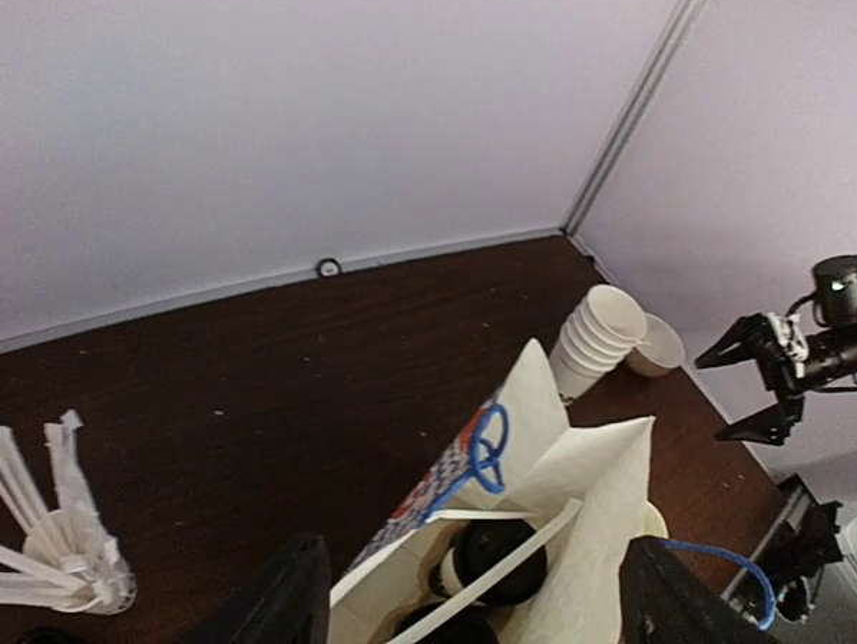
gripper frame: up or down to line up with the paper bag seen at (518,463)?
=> down
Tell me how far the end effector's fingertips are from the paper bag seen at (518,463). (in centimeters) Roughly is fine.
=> ~26 cm
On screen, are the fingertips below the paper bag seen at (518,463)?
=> yes
